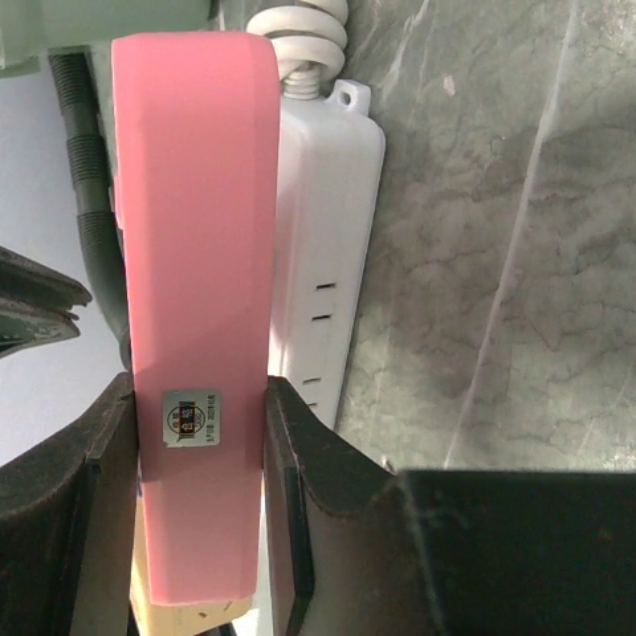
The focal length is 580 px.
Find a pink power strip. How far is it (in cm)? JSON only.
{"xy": [196, 106], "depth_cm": 10.2}
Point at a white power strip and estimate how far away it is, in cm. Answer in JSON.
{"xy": [333, 142], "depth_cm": 17.5}
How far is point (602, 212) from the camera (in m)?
0.119
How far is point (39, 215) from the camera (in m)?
0.764
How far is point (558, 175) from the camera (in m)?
0.127
